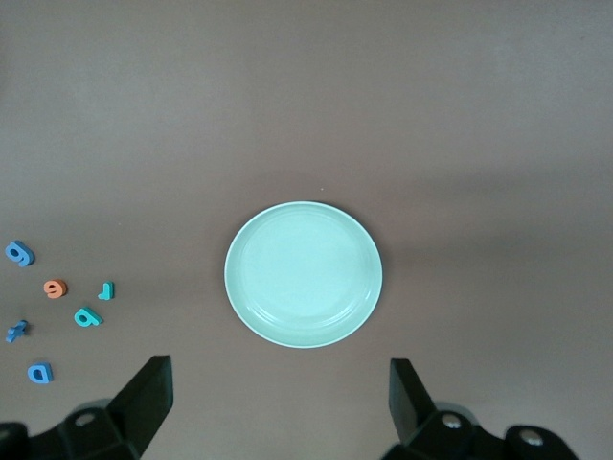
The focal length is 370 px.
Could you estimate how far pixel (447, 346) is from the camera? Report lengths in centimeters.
51.6 centimeters
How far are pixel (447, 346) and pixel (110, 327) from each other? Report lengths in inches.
18.8 inches
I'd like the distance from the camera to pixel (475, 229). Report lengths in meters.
0.468 meters
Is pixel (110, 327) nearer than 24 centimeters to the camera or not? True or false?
False
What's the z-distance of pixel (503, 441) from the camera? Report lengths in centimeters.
10.1 centimeters
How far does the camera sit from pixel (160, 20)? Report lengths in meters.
0.411 meters
